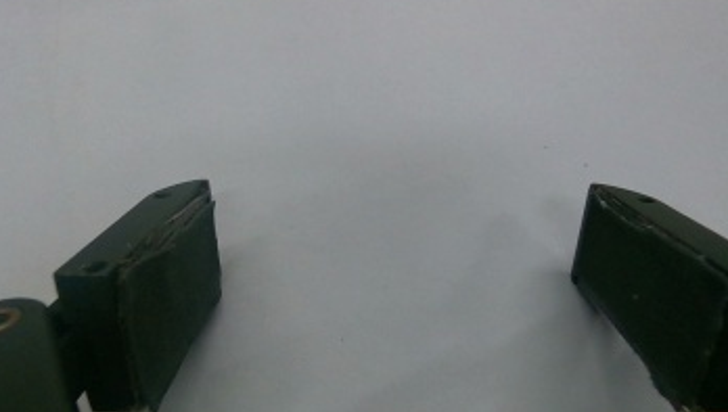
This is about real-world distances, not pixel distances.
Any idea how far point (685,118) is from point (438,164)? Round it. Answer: 8 centimetres
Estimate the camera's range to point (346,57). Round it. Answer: 15 centimetres
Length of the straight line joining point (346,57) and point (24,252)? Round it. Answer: 11 centimetres
